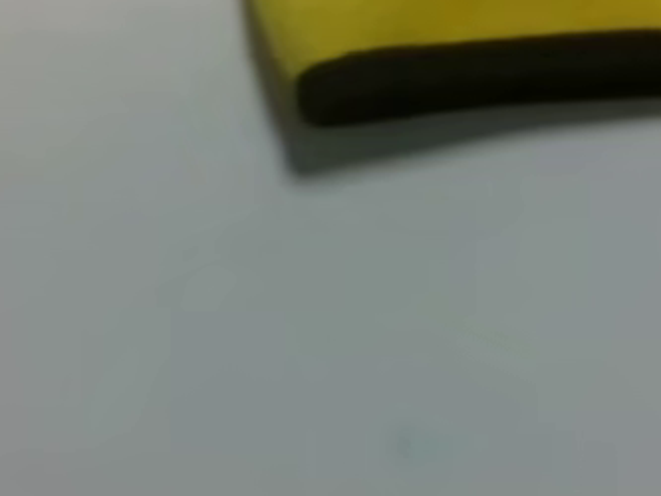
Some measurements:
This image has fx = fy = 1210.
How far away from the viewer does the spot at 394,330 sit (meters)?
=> Estimated at 0.29 m.
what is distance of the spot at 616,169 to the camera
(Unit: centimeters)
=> I'd estimate 31 cm.
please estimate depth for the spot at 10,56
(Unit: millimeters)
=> It's roughly 281 mm from the lens.
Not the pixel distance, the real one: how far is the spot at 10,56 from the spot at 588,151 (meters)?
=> approx 0.14 m
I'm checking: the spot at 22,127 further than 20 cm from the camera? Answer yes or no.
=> yes
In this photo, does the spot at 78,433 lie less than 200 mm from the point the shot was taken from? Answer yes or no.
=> no
